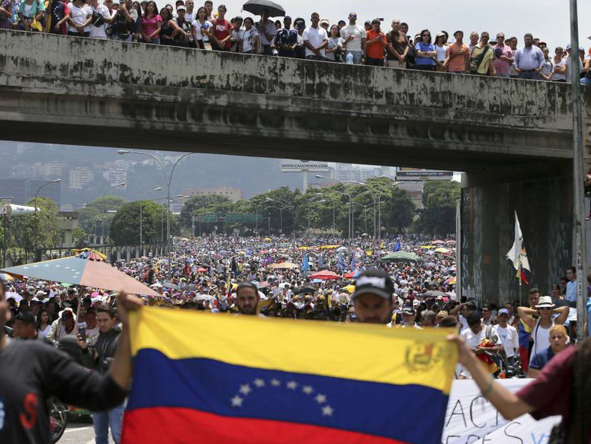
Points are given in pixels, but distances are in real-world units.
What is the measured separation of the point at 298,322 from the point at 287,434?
532 mm

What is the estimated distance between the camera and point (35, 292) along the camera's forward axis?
40713 mm

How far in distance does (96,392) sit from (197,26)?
1763 cm

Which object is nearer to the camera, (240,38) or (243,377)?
(243,377)

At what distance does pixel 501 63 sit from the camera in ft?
78.6

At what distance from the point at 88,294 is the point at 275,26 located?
43.8ft

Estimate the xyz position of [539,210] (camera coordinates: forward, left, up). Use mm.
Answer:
(26278, -5907, 276)

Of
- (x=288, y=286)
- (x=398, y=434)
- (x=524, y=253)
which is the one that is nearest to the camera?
(x=398, y=434)

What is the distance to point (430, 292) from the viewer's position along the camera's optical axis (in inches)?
1382

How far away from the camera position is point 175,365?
4.89 meters

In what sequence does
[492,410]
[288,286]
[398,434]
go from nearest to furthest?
[398,434] < [492,410] < [288,286]

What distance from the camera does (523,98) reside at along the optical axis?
2373 centimetres

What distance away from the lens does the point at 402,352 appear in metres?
4.76

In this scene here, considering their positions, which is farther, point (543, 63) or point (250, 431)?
point (543, 63)

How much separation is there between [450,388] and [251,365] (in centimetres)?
88

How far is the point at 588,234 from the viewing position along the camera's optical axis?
23978 millimetres

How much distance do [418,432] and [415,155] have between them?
2239 cm

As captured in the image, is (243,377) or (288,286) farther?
(288,286)

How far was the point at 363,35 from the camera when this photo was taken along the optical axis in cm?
2272

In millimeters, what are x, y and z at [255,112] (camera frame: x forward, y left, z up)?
(21727, 807, 2192)

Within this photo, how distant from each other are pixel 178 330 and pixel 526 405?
5.51 ft

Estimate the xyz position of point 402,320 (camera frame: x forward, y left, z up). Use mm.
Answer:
(15835, -1565, -1440)

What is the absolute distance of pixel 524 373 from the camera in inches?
497
